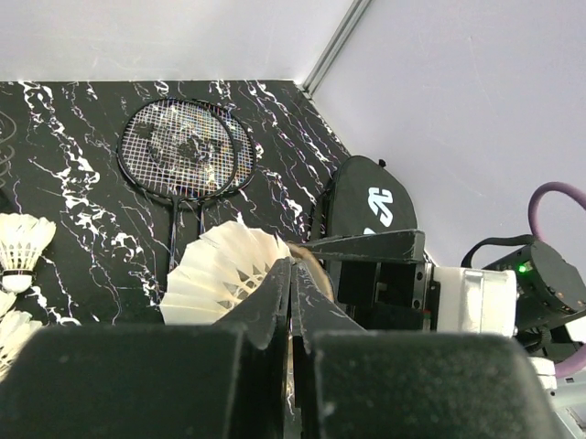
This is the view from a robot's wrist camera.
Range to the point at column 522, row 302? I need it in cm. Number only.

25.5

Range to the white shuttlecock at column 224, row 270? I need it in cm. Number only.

16.3

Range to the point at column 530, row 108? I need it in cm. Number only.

66.5

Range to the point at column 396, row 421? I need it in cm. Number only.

2.9

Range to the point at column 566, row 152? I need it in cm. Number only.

64.6

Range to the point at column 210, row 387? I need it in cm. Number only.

3.1

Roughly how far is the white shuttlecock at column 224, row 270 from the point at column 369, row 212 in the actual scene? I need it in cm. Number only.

62.1

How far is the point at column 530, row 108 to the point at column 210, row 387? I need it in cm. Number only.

81.3

